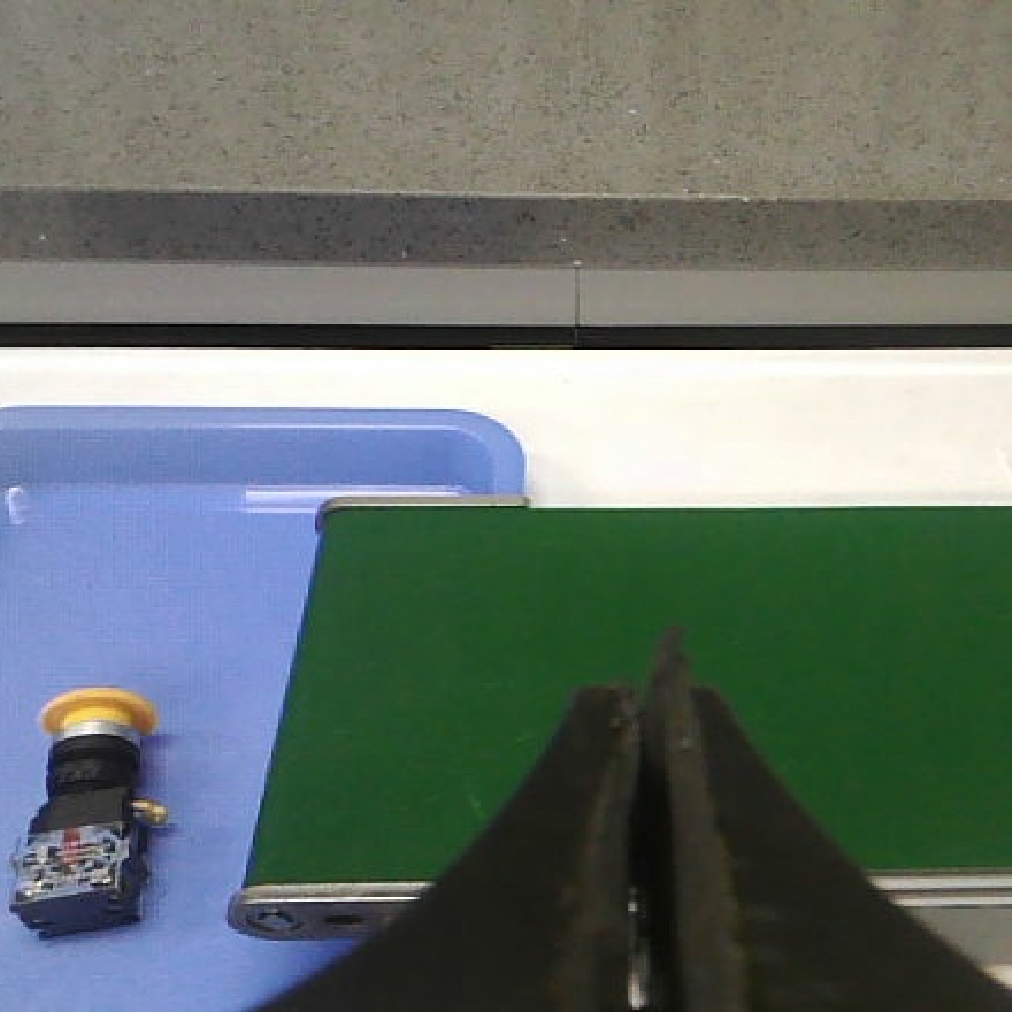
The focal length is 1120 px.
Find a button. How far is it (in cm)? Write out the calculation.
Location: (88, 806)
Edges: (70, 933), (120, 692)
Span in pixels = sqrt((120 - 70)^2 + (933 - 692)^2) = 246 px
Physical span: about 8.0 cm
Distance from the camera = focal length * physical span / span in pixels = 1120 * 8.0 / 246 = 36.4 cm
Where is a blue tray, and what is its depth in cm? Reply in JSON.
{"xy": [49, 553], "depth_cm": 48.3}
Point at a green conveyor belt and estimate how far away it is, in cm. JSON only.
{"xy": [877, 679], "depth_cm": 38.5}
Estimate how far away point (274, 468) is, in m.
0.511
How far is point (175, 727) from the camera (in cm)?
43.1
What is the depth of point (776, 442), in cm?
55.7
